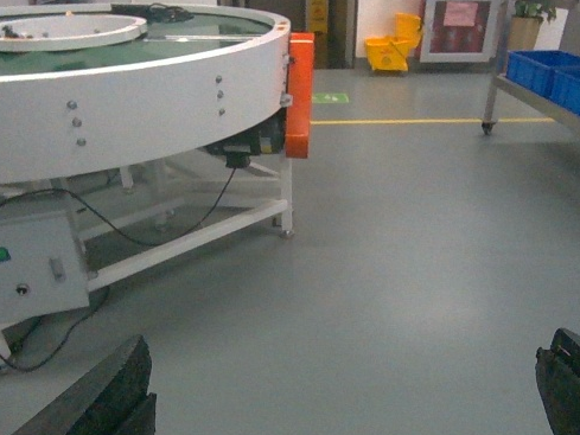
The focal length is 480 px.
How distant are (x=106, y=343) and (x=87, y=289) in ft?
0.697

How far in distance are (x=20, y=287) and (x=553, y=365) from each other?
1.508 metres

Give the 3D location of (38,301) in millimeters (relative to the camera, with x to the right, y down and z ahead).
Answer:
(-722, 244, 1397)

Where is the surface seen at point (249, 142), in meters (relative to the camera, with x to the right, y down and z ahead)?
(-0.144, -0.270, 1.756)

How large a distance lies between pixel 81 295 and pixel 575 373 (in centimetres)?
152.7

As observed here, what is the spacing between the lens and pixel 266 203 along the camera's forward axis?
202.6cm

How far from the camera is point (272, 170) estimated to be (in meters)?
2.311

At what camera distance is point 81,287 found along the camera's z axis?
1430 mm

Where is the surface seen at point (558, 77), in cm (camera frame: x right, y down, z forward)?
(139.5, -73.0, 245.5)

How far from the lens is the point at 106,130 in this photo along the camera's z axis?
1201mm

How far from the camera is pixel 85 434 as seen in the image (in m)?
0.076

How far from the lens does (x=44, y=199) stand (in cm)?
136.2

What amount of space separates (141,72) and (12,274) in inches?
26.05

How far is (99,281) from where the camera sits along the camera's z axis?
1.578m

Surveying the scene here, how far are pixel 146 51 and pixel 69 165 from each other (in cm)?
57.7

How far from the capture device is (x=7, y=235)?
4.209ft

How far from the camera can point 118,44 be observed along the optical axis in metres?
1.714
